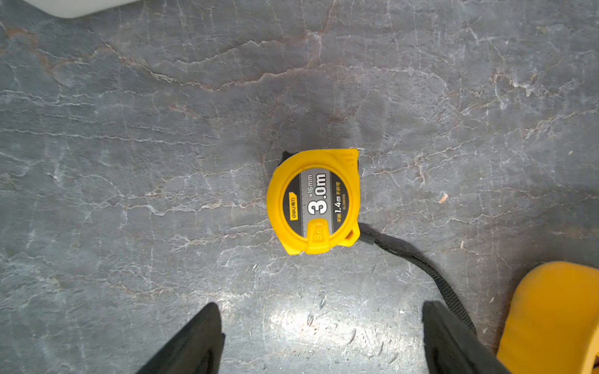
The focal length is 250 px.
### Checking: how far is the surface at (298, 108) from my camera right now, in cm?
Approx. 17.4 centimeters.

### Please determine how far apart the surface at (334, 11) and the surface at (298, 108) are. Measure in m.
Approx. 0.068 meters.

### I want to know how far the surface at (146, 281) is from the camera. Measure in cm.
Approx. 17.9 centimeters.

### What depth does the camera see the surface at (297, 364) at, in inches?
Approx. 7.5 inches.

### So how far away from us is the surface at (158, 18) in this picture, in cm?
Approx. 16.4 centimeters.

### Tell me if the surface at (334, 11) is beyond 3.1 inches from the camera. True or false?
True.

